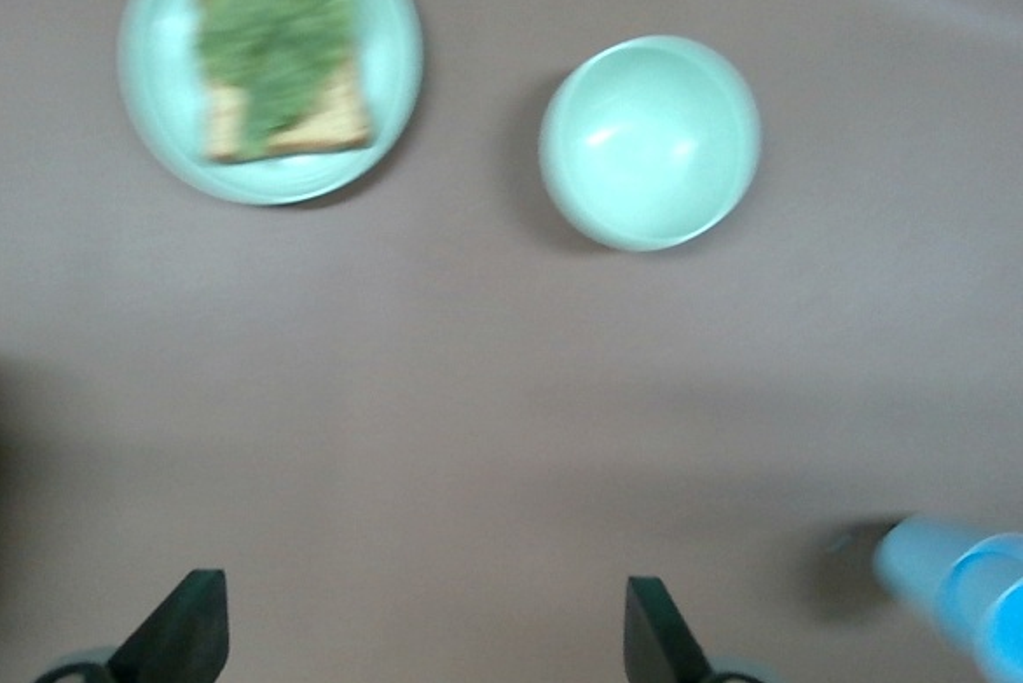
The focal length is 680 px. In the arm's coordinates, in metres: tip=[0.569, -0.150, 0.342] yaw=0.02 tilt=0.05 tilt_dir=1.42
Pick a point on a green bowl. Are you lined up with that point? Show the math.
Green bowl: pixel (648, 149)
Spot straight below the gripper: (453, 422)
Error right in the picture ~ 0.146 m
Error up in the picture ~ 0.196 m
Picture right, in the arm's axes = (cos(yaw), sin(yaw)) = (cos(0.02), sin(0.02)) = (1.000, 0.020)
Picture up, in the arm's axes = (-sin(yaw), cos(yaw)) = (-0.020, 1.000)
Move = error right * picture right + error up * picture up = 0.146 * (1.000, 0.020) + 0.196 * (-0.020, 1.000) = (0.142, 0.199) m
Target = tip + move = (0.569, -0.150) + (0.142, 0.199) = (0.711, 0.049) m
Distance to move = sqrt(0.142**2 + 0.199**2) = 0.244 m
Lined up (within 0.02 m)? 0.244 >= 0.02, so no
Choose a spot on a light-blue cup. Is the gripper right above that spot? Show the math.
Light-blue cup: pixel (955, 572)
Spot straight below the gripper: (453, 422)
Error right in the picture ~ 0.327 m
Error up in the picture ~ -0.096 m
Picture right, in the arm's axes = (cos(yaw), sin(yaw)) = (cos(0.02), sin(0.02)) = (1.000, 0.020)
Picture up, in the arm's axes = (-sin(yaw), cos(yaw)) = (-0.020, 1.000)
Move = error right * picture right + error up * picture up = 0.327 * (1.000, 0.020) + (-0.096) * (-0.020, 1.000) = (0.329, -0.089) m
Target = tip + move = (0.569, -0.150) + (0.329, -0.089) = (0.898, -0.239) m
Distance to move = sqrt(0.329**2 + (-0.089)**2) = 0.341 m
Lined up (within 0.02 m)? 0.341 >= 0.02, so no
